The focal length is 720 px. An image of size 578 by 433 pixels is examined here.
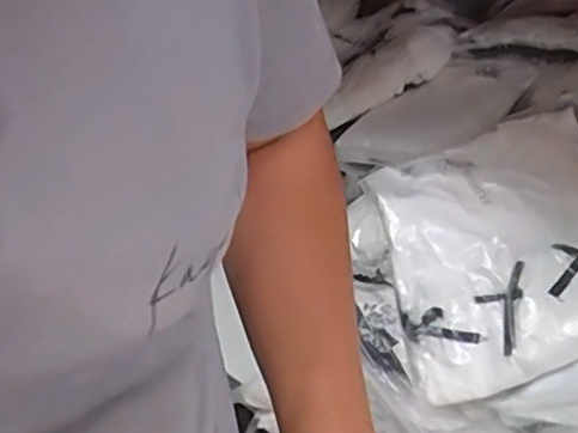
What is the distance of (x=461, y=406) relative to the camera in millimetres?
612

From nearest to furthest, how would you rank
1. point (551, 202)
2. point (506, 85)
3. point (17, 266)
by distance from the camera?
point (17, 266) < point (551, 202) < point (506, 85)

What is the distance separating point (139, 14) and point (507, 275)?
50.0 cm

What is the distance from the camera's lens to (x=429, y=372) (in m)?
0.620

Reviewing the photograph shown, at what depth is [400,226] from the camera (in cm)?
68.2

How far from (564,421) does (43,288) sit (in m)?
0.462

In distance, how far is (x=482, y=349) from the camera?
0.610m

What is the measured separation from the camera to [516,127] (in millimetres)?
718

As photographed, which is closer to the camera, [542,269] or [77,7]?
[77,7]

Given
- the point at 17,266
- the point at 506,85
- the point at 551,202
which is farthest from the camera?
the point at 506,85

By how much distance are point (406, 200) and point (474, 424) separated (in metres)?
0.223

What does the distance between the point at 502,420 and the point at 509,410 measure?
15 mm

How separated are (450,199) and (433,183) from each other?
0.031 m

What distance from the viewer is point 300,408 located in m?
0.346

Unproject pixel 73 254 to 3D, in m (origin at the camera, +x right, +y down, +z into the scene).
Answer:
(-0.058, 0.010, 0.198)

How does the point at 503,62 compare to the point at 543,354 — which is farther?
the point at 503,62

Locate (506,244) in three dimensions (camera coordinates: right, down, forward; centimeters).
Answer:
(19.9, 2.6, 64.5)

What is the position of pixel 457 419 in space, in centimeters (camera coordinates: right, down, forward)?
(14.5, 17.4, 60.7)

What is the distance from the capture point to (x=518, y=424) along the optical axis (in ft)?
1.876

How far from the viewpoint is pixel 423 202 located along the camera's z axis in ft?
2.298

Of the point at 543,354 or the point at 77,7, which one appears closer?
the point at 77,7

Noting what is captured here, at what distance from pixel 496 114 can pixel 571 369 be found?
28.4cm

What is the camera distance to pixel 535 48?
32.51 inches
